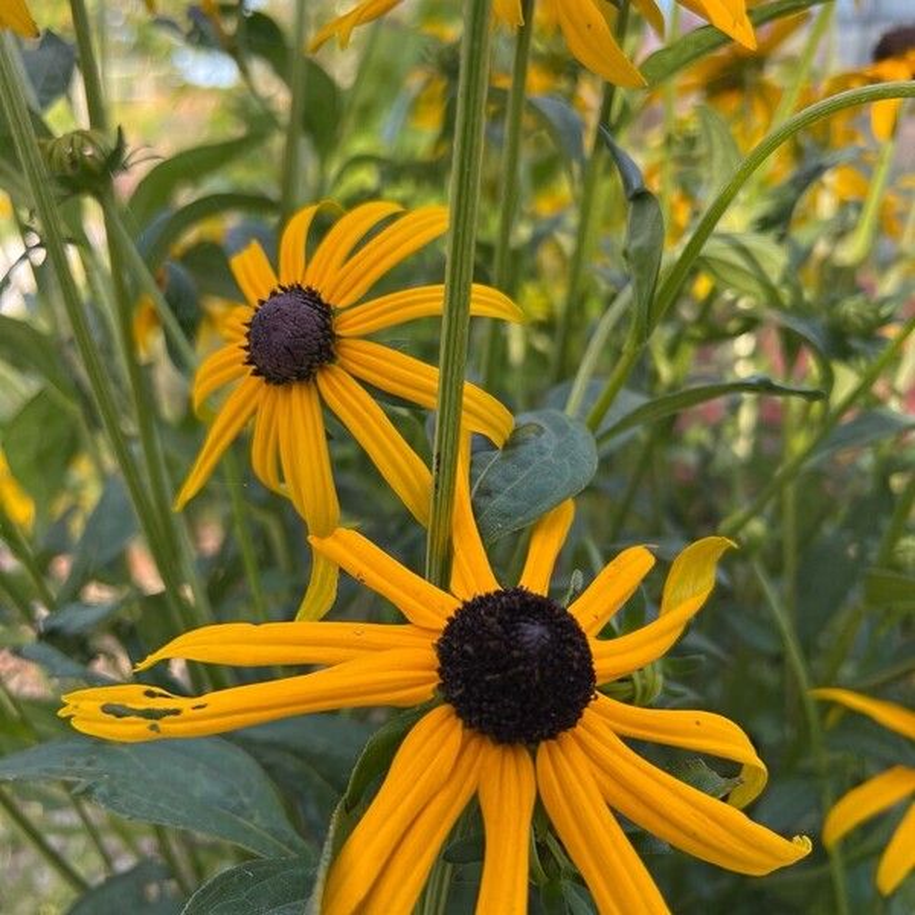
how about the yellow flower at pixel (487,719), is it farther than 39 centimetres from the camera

No.

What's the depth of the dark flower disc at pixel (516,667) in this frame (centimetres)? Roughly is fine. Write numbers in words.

Eighteen centimetres.

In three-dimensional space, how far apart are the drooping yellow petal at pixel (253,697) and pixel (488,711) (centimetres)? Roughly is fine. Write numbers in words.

Two centimetres.

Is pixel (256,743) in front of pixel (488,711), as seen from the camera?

No.

